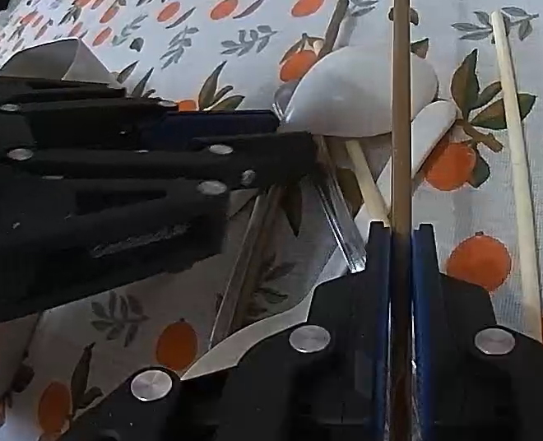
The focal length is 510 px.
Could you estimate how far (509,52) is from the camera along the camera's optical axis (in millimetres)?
183

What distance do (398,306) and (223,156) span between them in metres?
0.066

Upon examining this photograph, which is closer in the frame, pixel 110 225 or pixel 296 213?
pixel 110 225

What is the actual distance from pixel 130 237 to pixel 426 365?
0.067 meters

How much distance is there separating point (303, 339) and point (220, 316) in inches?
4.45

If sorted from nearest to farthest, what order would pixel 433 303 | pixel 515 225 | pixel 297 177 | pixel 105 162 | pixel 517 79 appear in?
pixel 433 303, pixel 105 162, pixel 515 225, pixel 517 79, pixel 297 177

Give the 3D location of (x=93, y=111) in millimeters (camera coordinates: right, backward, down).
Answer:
(-67, -176, -36)

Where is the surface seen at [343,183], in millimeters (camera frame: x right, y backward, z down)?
(28, -195, -14)

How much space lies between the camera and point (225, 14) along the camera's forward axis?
1.007 ft

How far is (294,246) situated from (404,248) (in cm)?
7.6

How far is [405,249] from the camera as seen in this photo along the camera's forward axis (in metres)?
0.120

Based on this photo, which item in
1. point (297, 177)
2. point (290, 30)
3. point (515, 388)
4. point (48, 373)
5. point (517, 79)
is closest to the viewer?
point (515, 388)

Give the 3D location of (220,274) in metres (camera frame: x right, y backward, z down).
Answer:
(-0.021, -0.206, 0.022)

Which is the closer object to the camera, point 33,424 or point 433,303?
point 433,303

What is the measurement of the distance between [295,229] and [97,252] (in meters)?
0.101

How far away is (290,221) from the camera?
0.655 ft

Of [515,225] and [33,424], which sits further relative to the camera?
[33,424]

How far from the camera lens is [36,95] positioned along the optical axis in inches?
6.51

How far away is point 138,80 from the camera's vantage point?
319 millimetres

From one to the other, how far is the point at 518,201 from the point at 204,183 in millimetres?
101

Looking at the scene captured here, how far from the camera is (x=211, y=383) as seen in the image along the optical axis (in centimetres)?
8.6

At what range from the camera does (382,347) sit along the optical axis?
8.5 centimetres

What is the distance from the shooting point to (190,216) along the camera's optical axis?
118mm
